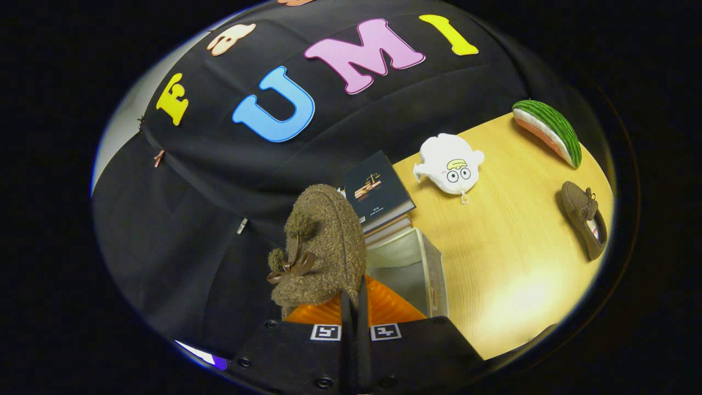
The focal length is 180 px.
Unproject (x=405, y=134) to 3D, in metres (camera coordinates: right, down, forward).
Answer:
(0.207, -0.338, 0.680)

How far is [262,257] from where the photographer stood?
91.5 centimetres

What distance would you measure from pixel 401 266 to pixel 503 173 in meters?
0.407

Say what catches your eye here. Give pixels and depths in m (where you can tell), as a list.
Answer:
- open storage box [433, 263]
- watermelon-slice toy [548, 130]
- white plush toy [451, 163]: 0.387 m
- fuzzy brown shoe [321, 247]
- wooden table [510, 274]

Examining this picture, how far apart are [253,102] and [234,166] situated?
0.367 m

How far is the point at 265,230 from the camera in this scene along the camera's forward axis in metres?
0.994

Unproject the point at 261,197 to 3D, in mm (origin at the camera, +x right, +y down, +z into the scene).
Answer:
(-507, -43, 877)

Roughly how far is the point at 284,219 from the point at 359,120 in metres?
0.746

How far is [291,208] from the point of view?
0.960m

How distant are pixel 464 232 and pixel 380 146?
52.7 centimetres

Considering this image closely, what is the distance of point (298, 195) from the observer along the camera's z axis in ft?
2.949

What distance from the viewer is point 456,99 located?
0.535 m

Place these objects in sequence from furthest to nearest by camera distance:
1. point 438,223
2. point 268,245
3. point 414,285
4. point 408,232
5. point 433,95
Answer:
point 268,245
point 433,95
point 438,223
point 414,285
point 408,232

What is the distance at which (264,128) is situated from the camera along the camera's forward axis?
605 millimetres

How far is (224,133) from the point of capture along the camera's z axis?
0.572 meters

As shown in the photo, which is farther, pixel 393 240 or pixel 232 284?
pixel 232 284

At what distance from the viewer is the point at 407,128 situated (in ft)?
2.155

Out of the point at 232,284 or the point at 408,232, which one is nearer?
the point at 408,232
